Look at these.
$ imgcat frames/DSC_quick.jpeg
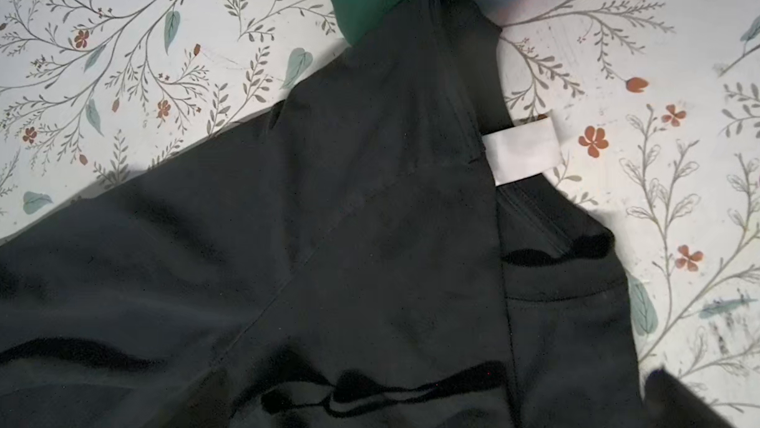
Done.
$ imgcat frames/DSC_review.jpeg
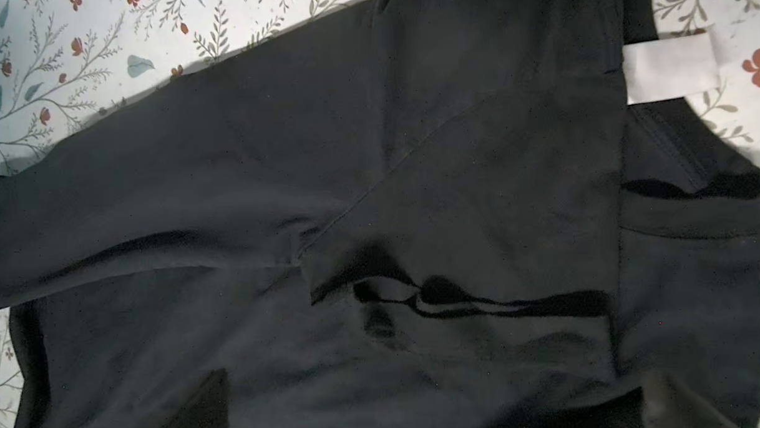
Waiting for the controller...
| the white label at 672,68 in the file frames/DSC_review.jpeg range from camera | 22.4 cm |
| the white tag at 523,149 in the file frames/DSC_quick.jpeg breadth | 3.0 cm |
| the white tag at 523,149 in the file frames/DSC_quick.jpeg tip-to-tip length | 4.4 cm |
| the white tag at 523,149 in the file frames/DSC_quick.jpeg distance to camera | 25.8 cm |
